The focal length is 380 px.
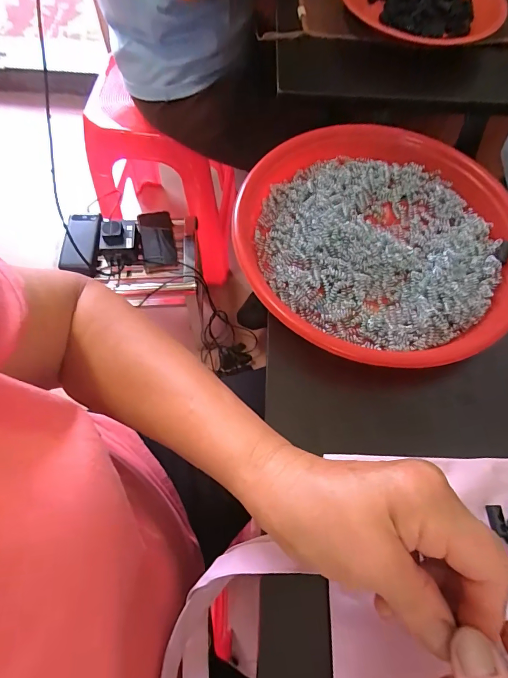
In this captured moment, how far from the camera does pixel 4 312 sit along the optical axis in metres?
0.215

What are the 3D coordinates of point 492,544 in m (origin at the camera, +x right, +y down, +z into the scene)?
(0.105, 0.091, 0.165)

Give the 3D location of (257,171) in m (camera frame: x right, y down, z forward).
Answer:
(0.003, -0.144, 0.338)

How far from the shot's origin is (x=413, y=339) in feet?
0.964

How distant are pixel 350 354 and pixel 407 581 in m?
0.142

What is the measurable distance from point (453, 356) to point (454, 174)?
0.645 feet

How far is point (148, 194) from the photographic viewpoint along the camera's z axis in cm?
145.1

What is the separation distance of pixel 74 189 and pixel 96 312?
5.342ft

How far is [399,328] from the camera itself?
297mm

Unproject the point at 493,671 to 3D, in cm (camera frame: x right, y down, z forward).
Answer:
(10.0, 13.9, 15.4)

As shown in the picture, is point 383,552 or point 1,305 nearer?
point 383,552

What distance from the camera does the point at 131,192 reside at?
4.397ft

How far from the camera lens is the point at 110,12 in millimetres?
676

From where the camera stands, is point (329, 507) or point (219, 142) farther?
point (219, 142)

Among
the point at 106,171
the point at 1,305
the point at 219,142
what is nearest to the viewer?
the point at 1,305

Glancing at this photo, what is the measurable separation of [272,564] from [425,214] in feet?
1.041

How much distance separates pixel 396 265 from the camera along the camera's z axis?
0.319 meters

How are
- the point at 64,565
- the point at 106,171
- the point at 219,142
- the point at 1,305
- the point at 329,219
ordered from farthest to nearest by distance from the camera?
the point at 106,171 > the point at 219,142 > the point at 329,219 > the point at 1,305 > the point at 64,565

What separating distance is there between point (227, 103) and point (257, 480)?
0.707 meters

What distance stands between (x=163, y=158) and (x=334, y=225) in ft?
2.307

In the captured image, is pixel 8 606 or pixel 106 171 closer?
pixel 8 606

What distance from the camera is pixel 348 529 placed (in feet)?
0.550

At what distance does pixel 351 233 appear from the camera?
1.068 ft
